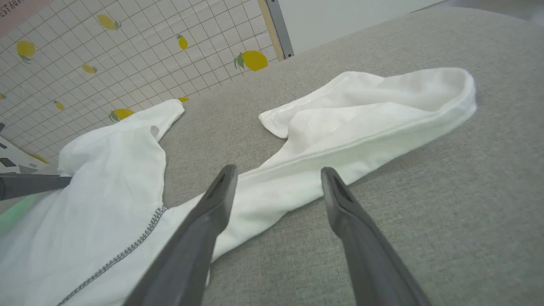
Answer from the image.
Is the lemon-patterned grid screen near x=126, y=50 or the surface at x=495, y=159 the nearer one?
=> Should be the surface at x=495, y=159.
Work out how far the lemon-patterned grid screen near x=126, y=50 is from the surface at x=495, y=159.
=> About 94.5 cm apart.
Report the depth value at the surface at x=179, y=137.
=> It's roughly 25.5 cm from the lens.
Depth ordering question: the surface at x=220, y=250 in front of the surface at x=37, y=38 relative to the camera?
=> Yes.
